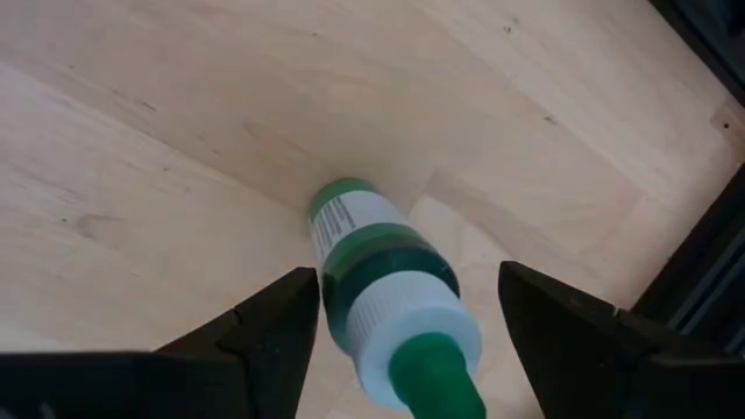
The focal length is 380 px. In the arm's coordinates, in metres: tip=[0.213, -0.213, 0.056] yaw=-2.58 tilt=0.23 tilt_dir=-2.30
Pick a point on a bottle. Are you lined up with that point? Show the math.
Bottle: at (402, 324)
Going straight down, the gripper lands at: (410, 274)
Offset right in the image ≈ -0.012 m
Offset up in the image ≈ 0.005 m, after correcting for the viewing angle (in raw pixels, the point is below the landing spot)
Image right, in the arm's axes = (cos(yaw), sin(yaw)) = (cos(-2.58), sin(-2.58)) = (-0.846, -0.533)
Image up, in the arm's axes = (-sin(yaw), cos(yaw)) = (0.533, -0.846)
Move = offset right * image right + offset up * image up = -0.012 * (-0.846, -0.533) + 0.005 * (0.533, -0.846) = (0.013, 0.002) m
Target = tip + move = (0.213, -0.213) + (0.013, 0.002) = (0.226, -0.211) m
Length of the move = sqrt(0.013^2 + 0.002^2) = 0.013 m
Lined up (within 0.02 m)? 0.013 < 0.02, so yes
